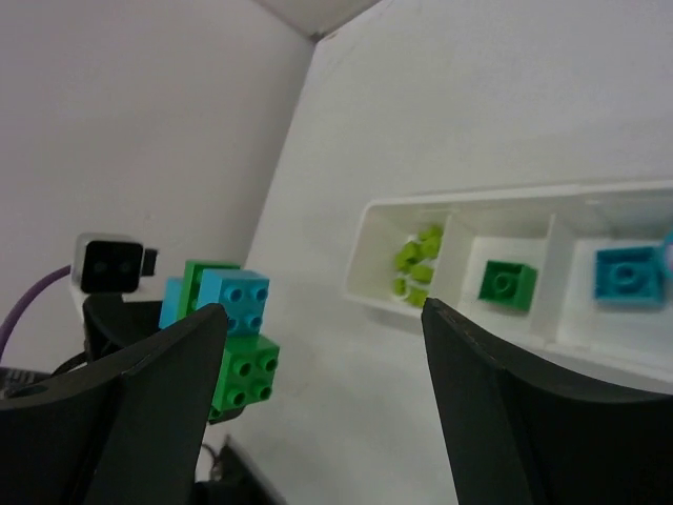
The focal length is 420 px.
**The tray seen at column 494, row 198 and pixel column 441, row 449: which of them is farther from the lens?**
Pixel column 441, row 449

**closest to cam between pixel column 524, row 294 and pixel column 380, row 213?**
Pixel column 524, row 294

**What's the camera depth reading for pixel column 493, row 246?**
340 millimetres

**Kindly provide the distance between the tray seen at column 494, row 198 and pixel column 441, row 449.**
200 millimetres

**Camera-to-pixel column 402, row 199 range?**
360 millimetres

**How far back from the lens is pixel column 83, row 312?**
263 millimetres

